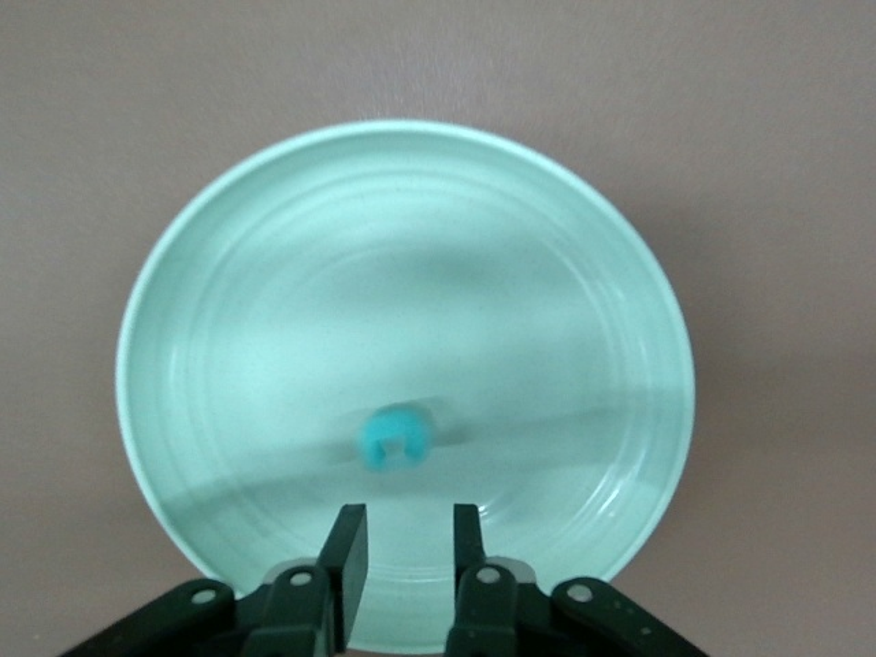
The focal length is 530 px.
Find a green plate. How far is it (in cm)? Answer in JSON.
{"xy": [400, 318], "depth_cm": 19.1}
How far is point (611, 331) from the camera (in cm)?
18.5
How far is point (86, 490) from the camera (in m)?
0.215
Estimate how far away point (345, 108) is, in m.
0.178
